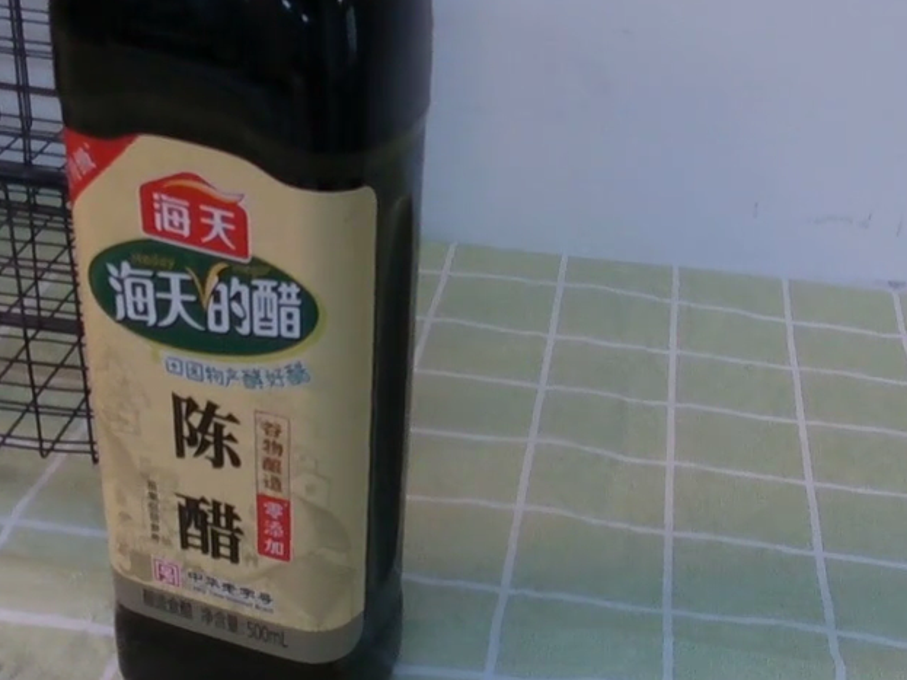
(1) How much is the width of the beige label?
[A] 3.2 cm
[B] 1.6 cm
[C] 6.3 cm
[D] 0.8 cm
Solution: C
(2) what is distance of the beige label to the camera
[A] 15.3 cm
[B] 25.8 cm
[C] 43.5 cm
[D] 73.4 cm
Solution: B
